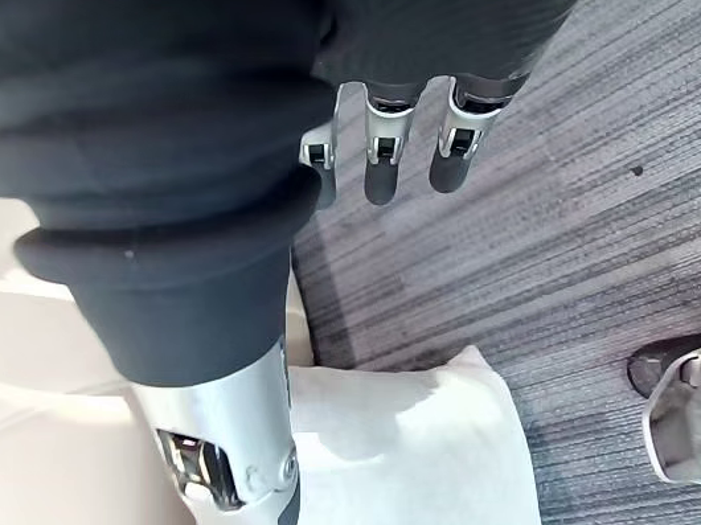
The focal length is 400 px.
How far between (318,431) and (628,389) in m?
0.371

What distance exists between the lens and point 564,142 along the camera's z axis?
0.551m

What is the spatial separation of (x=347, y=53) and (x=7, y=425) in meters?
0.386

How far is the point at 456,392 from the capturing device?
1.478ft

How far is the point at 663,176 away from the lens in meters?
0.486

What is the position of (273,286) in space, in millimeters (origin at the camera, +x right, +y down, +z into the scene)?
(-13, 4, 67)

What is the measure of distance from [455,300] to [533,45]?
0.530 metres

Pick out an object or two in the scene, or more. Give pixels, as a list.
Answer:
- white cushion (422,475)

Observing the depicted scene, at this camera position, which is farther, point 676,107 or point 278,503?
point 676,107

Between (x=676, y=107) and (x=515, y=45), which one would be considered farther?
(x=676, y=107)

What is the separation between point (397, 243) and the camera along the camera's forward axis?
65.4cm

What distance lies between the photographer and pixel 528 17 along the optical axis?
0.066 metres

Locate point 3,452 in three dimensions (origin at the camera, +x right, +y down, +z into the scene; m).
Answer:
(-0.267, 0.147, 0.279)

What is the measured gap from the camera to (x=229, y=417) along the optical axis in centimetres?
6.7

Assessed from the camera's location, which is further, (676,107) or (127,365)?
(676,107)

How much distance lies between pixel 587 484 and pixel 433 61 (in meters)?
0.555

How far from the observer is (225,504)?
72mm

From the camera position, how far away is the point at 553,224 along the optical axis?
0.539 metres
